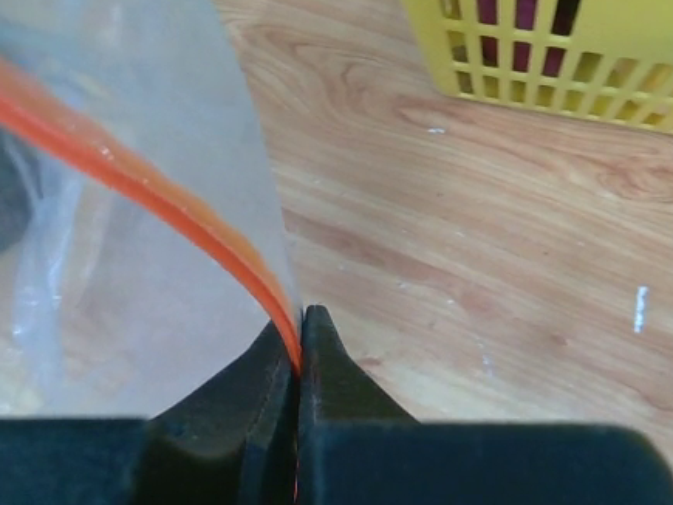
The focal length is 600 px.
Along the camera's viewing axis, the point at (235, 333) is 14 in out.
Straight-line distance, the point at (144, 312) to the point at (302, 392): 11 in.
From the camera's viewpoint, the farther of the point at (302, 392) and the point at (591, 164) is the point at (591, 164).
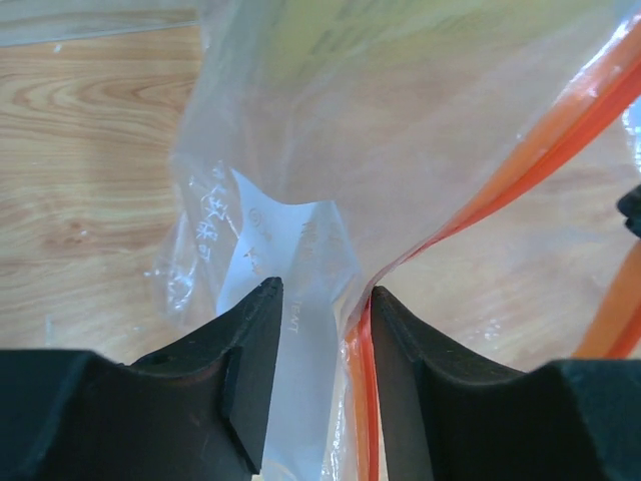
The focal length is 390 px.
Along the camera's viewing axis, the point at (384, 205) is 15 in out.
Straight-line distance, the point at (96, 219) to the point at (456, 292): 13 in.
From the camera's viewpoint, the farther of the point at (132, 127) and the point at (456, 292) is the point at (456, 292).
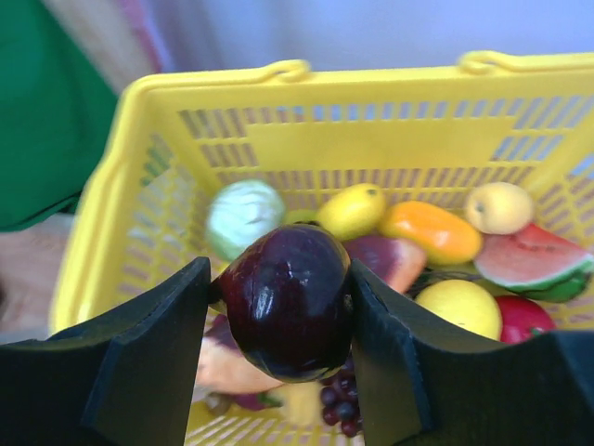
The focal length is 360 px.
Along the camera's viewing axis, the point at (588, 252) is 13 in out.
Straight-line distance, the point at (426, 77) to the point at (32, 168): 18 in.
